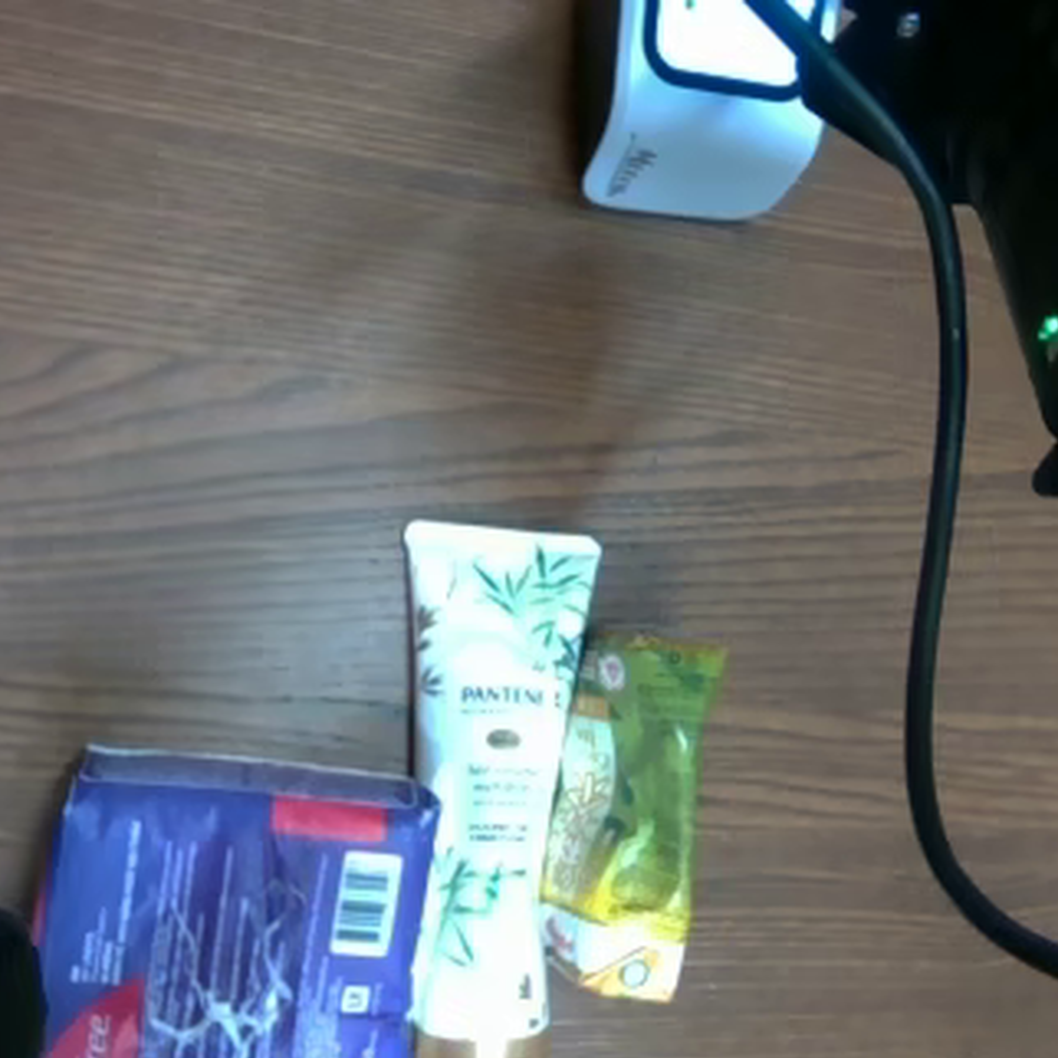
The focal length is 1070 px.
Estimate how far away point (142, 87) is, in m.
0.402
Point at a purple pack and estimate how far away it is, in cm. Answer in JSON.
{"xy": [231, 901], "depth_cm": 33.5}
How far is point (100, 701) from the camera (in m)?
0.381
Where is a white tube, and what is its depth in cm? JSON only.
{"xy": [501, 579], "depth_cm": 41.2}
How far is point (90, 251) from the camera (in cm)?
39.2
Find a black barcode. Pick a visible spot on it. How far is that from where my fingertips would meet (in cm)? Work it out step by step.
Where the fingertips would meet: pixel (573, 974), depth: about 9.5 cm
Black barcode: pixel (369, 882), depth: about 35.0 cm
Forward = object depth - fingertip depth = 35.0 - 9.5 = 25.5 cm
Right of the fingertips: about -6.9 cm
Down from the fingertips: about 6.0 cm
Distance = sqrt(forward^2 + right^2 + down^2) = sqrt(25.5^2 + (-6.9)^2 + 6.0^2) = 27.1 cm
